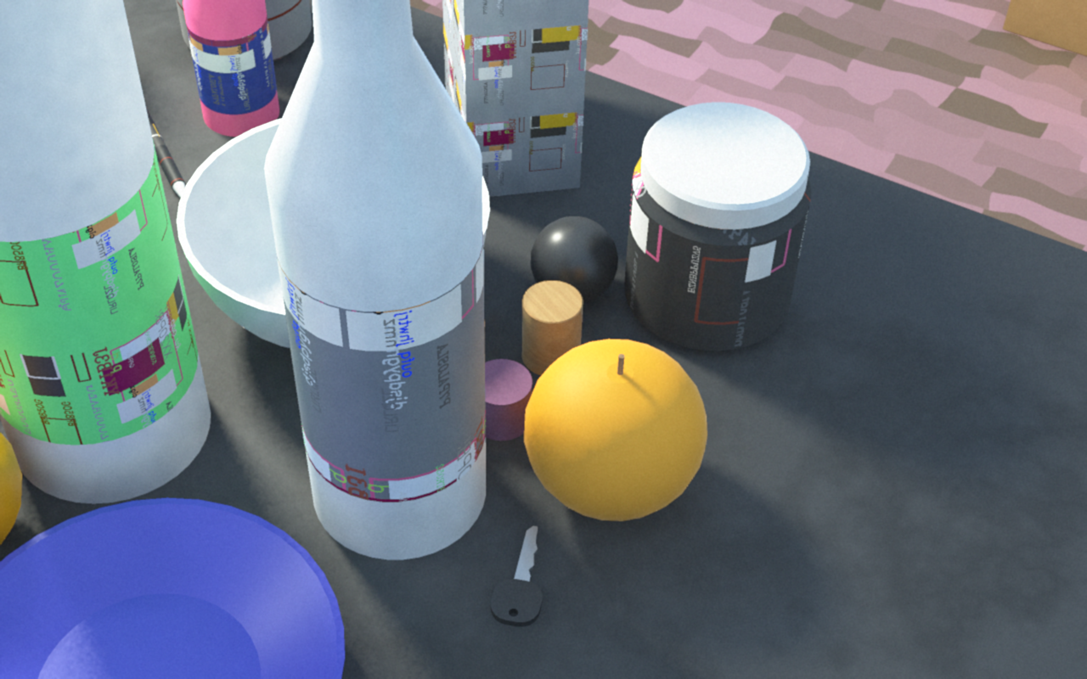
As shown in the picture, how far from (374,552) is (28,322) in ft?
0.555

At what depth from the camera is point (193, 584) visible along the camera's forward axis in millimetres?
624

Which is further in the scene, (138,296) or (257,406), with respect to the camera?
(257,406)

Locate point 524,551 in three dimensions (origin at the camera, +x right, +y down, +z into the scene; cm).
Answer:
(-0.8, 9.0, 64.3)

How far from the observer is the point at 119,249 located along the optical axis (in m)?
0.571

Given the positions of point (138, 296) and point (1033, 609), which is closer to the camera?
point (138, 296)

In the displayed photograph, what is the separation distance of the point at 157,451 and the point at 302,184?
0.641 ft

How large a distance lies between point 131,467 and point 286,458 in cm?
6.8

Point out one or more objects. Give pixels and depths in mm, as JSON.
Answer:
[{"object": "jar", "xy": [717, 226], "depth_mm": 668}, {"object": "cylinder", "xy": [506, 398], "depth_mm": 673}]

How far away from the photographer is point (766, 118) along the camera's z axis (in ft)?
2.302

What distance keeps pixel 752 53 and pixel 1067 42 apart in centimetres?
48.5

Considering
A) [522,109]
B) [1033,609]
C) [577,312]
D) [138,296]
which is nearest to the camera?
[138,296]

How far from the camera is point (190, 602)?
2.037 feet

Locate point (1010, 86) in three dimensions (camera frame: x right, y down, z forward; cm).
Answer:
(70.3, -38.0, 228.3)

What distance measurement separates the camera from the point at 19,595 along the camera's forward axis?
60.7 centimetres

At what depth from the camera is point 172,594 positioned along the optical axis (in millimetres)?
623

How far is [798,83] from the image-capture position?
2.278 m

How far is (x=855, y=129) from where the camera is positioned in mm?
2206
